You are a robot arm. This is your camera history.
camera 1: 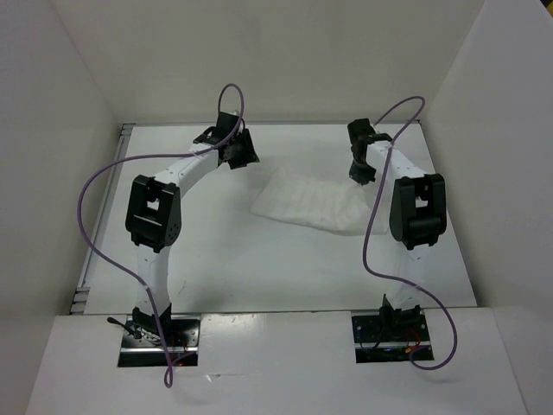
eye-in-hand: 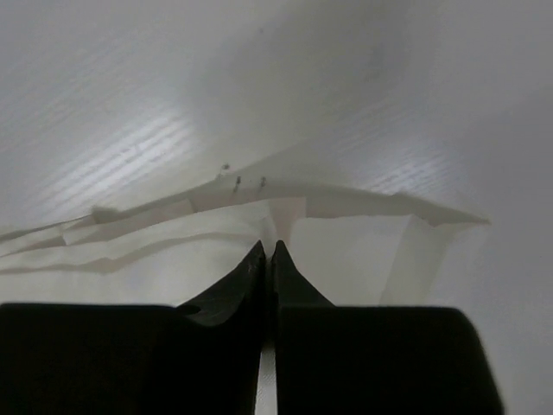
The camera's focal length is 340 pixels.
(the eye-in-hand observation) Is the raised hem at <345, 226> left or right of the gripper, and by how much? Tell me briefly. About 0.043 m right.
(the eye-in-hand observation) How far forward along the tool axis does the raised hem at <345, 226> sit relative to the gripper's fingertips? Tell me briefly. I'd say 0.041 m.
